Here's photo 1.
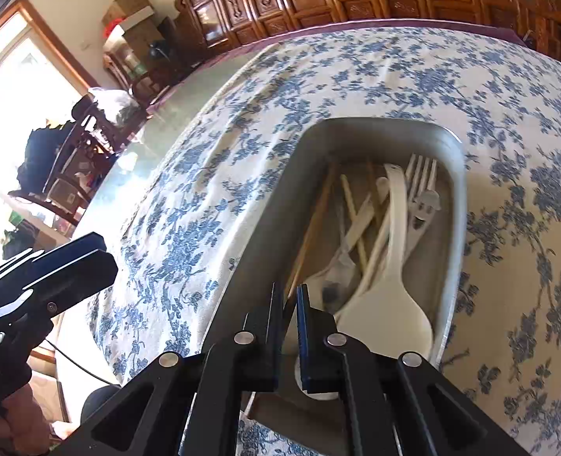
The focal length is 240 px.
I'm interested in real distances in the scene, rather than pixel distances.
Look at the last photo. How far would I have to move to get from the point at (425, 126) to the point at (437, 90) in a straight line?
roughly 16.1 cm
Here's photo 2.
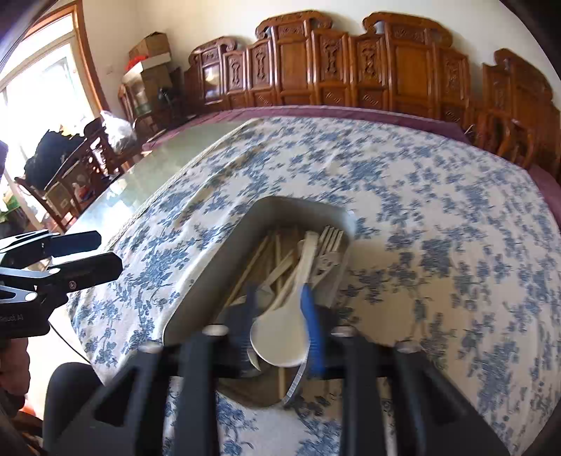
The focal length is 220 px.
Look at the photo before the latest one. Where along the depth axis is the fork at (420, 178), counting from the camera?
roughly 16.3 cm
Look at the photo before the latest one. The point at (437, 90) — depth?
roughly 22.1 cm
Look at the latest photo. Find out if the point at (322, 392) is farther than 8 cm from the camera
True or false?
true
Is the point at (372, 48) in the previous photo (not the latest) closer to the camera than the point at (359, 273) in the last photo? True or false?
false
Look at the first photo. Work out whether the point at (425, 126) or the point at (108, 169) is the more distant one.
the point at (108, 169)
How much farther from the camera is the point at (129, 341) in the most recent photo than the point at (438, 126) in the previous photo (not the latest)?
7.3 cm
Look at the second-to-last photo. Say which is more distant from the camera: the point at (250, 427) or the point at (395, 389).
the point at (250, 427)
